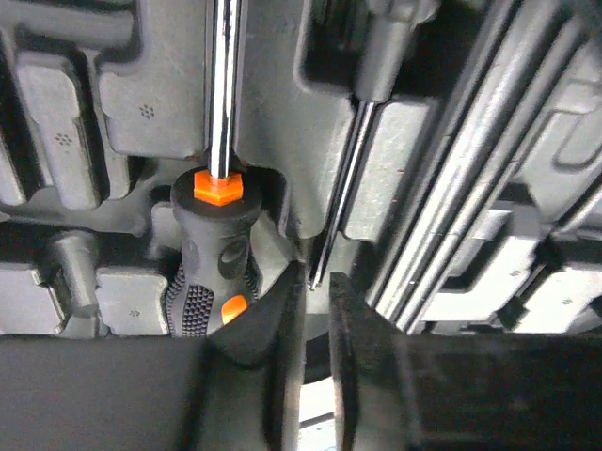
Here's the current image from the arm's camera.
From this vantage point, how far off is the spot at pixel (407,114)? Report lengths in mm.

That's 103mm.

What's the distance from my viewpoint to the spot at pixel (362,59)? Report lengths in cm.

Approximately 9.4cm.

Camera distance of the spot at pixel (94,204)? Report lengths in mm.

Maybe 111mm.

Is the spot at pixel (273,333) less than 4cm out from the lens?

no

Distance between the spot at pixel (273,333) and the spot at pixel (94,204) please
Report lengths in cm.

Around 6.3cm.

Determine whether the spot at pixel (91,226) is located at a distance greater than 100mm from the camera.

yes

